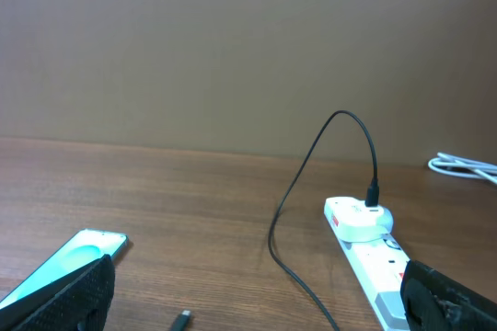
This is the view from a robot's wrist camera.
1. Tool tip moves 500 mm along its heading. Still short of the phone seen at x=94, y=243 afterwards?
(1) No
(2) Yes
1
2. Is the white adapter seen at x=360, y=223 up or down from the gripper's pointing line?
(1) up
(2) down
2
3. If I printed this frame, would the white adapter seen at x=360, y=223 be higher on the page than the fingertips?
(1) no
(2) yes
2
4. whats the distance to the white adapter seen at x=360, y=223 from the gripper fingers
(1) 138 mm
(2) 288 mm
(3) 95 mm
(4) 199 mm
2
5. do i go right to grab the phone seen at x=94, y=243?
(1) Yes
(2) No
2
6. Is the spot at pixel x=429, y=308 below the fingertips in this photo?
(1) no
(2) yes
2
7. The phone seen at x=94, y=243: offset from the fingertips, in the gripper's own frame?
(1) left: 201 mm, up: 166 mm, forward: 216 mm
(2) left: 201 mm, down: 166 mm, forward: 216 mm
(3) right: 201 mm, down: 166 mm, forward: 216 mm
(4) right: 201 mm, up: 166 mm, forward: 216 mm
2
